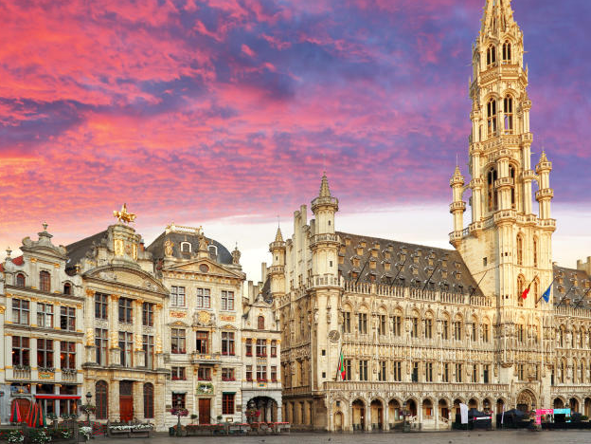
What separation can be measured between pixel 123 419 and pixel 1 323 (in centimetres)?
1424

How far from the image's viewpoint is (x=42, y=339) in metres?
63.6

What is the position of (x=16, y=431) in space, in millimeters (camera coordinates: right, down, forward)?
(-11095, 8303, 34313)

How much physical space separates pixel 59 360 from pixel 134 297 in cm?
944

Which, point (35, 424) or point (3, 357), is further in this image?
point (3, 357)

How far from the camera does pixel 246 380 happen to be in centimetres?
7997

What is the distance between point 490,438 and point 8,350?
110ft

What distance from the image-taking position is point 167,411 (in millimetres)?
73390

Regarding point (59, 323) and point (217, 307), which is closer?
point (59, 323)

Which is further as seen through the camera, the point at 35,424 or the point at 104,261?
the point at 104,261

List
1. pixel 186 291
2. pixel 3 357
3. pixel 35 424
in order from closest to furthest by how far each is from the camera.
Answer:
pixel 35 424 < pixel 3 357 < pixel 186 291

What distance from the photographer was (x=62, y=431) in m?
35.6

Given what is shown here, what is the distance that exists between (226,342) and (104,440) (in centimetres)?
2519

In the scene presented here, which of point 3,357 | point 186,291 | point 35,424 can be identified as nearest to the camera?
point 35,424

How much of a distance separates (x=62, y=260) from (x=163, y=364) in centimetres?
1345

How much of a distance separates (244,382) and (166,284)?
12.2m

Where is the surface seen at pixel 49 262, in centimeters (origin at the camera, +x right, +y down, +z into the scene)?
(-1873, 307, 6545)

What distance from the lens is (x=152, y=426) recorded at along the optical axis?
64.4 metres

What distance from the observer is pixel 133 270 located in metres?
71.6

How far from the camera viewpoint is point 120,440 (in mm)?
54955

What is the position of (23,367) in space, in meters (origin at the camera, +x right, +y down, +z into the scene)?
(-19.40, 10.35, 61.34)

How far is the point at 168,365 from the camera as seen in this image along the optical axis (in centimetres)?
7392

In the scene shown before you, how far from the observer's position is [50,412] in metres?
63.2
